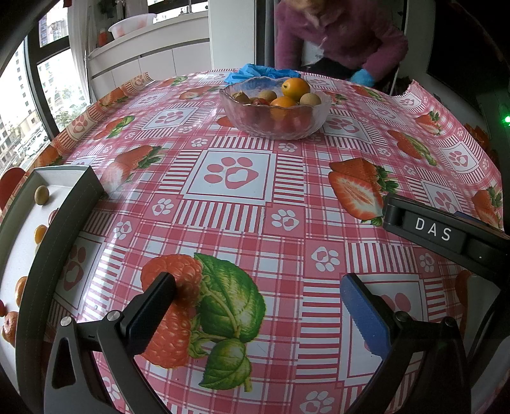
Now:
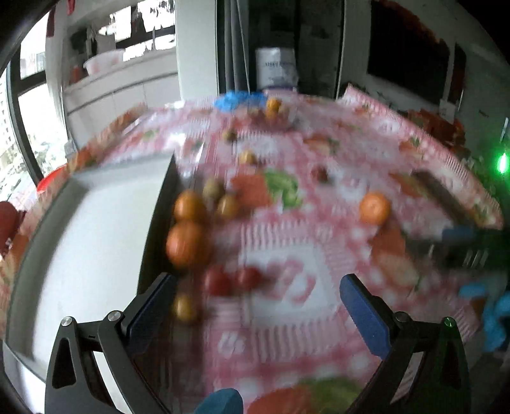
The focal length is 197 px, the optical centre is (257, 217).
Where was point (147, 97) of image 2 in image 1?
[175, 62]
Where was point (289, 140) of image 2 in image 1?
[304, 166]
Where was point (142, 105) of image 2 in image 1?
[144, 77]
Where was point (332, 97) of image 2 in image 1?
[386, 90]
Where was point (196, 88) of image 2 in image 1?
[229, 57]
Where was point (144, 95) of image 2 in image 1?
[172, 60]
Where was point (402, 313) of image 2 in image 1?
on the gripper
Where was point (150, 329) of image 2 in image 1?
on the gripper
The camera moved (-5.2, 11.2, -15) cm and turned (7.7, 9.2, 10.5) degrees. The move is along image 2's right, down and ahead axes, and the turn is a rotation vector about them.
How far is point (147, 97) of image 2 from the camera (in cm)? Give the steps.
In image 1: (175, 62)
Lens distortion: too large to triangulate
Depth by eye ~ 111.1 cm
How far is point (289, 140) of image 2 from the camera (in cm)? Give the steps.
In image 1: (304, 166)
Lens distortion: too large to triangulate
Depth by eye ~ 34.0 cm
